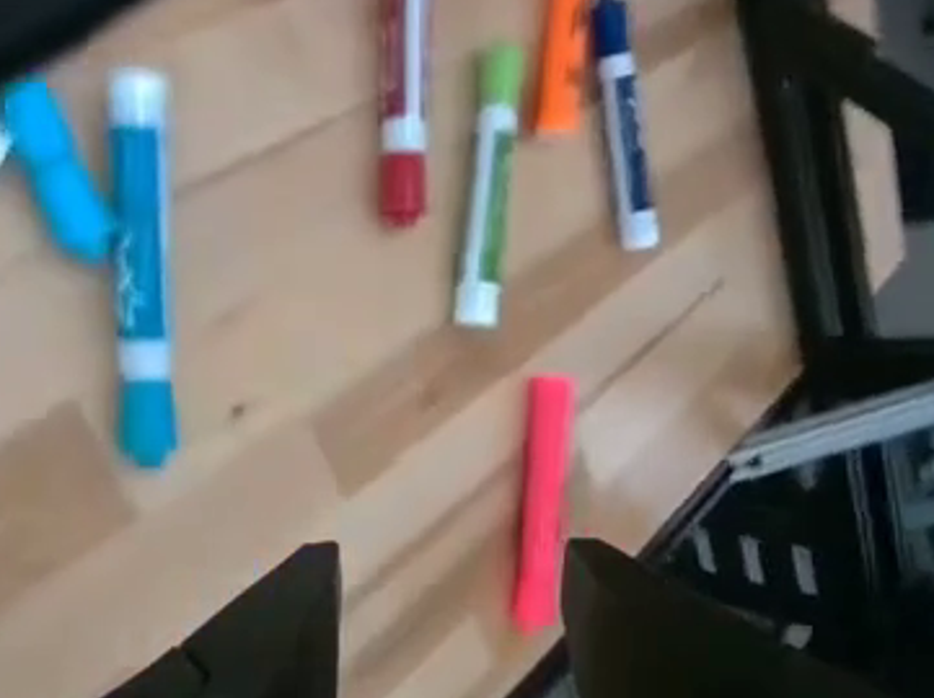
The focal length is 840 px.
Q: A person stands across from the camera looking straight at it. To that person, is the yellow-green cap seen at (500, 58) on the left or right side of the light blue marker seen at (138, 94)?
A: left
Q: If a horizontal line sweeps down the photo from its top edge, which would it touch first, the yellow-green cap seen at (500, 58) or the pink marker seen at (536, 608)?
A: the yellow-green cap
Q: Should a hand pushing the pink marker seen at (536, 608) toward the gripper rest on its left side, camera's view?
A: no
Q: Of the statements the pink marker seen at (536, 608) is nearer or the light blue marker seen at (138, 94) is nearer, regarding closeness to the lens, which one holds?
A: the light blue marker is nearer
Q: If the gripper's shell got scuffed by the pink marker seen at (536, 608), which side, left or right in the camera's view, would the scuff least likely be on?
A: left
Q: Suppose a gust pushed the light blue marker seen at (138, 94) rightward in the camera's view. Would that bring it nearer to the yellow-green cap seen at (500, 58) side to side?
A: yes
